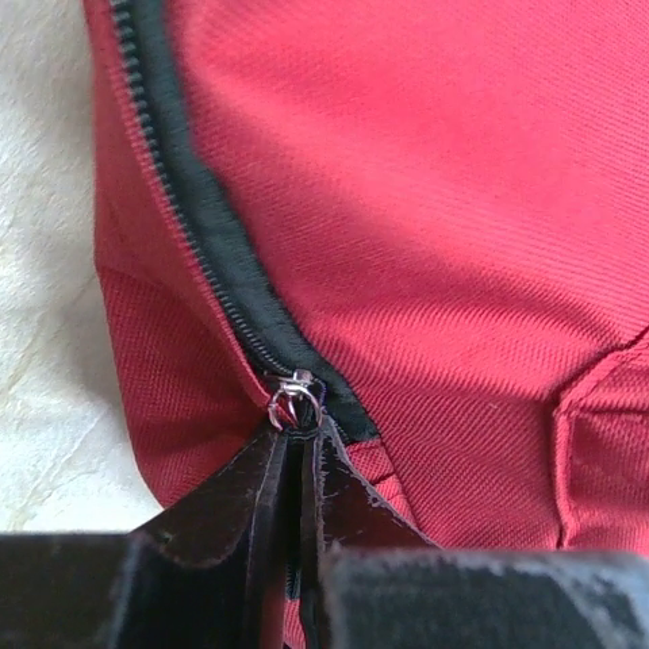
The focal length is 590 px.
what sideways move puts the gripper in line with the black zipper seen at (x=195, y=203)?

left by 2.1 centimeters

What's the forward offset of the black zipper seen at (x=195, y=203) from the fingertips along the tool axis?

2.1 centimeters

